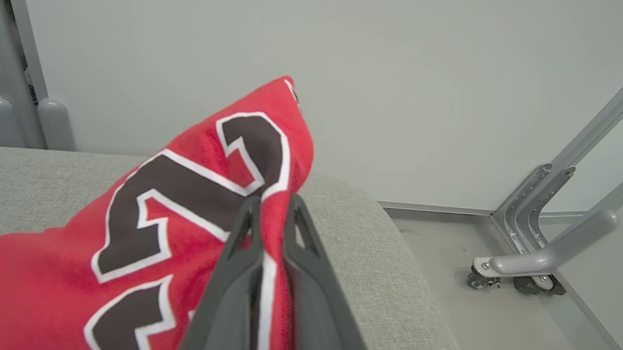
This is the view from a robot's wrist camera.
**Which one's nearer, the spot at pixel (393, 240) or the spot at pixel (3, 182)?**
Going with the spot at pixel (3, 182).

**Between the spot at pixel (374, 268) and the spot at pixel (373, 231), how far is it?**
It comes to 0.045 meters.

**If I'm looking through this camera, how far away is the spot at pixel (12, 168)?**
Roughly 0.247 meters from the viewpoint.

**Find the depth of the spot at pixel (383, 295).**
The depth is 0.269 meters.

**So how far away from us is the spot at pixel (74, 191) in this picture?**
About 0.248 meters.

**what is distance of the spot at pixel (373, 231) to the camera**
The camera is 0.324 meters from the spot at pixel (373, 231).

